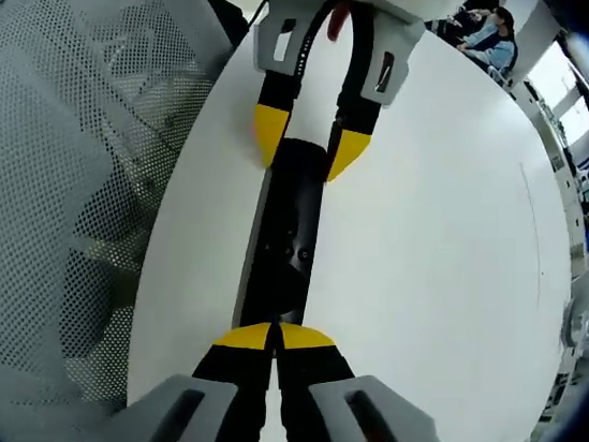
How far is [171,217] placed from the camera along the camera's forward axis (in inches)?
5.58

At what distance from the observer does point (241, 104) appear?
18.1 cm

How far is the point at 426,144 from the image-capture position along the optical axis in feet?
0.692

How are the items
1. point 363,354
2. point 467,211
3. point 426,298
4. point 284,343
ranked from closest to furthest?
1. point 284,343
2. point 363,354
3. point 426,298
4. point 467,211

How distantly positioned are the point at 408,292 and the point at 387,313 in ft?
0.082

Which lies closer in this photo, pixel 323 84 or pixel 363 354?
pixel 363 354

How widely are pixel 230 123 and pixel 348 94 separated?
101mm

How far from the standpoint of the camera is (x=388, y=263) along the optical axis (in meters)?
0.161

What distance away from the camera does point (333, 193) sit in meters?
0.169

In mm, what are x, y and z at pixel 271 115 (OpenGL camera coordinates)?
(-13, 66, -129)

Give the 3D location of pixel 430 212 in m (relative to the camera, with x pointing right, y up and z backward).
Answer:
(0.127, 0.007, -0.183)

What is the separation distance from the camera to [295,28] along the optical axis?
91 mm

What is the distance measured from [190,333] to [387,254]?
151 millimetres

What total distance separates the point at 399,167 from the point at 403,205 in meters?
0.038

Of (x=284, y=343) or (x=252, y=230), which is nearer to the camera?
(x=284, y=343)

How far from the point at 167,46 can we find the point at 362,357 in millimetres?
323

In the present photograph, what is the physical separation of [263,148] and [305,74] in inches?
5.14

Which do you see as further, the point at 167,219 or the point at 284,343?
the point at 167,219

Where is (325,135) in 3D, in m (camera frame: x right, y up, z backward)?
(0.028, 0.074, -0.186)

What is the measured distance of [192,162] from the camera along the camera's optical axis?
157 millimetres

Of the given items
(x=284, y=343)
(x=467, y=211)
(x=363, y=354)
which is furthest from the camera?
(x=467, y=211)

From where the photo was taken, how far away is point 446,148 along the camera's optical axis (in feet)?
0.718

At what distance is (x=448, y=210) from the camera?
0.189 meters
